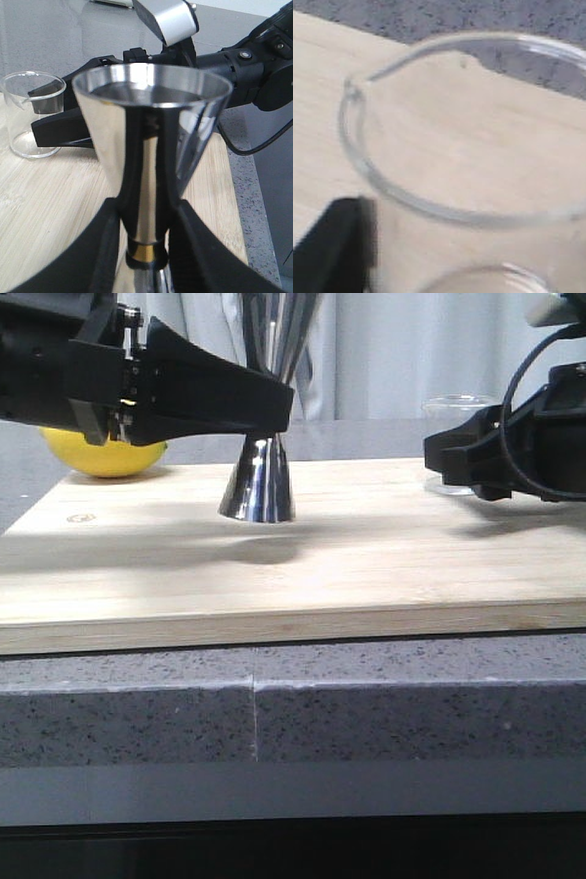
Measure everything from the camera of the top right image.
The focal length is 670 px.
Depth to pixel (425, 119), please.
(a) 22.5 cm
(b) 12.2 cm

b

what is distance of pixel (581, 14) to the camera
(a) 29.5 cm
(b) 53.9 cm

a

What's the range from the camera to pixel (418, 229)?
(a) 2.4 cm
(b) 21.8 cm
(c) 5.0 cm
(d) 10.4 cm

d

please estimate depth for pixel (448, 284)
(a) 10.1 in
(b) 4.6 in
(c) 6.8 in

b

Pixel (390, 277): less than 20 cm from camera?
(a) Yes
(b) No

a

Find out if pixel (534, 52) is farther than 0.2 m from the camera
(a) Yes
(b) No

b

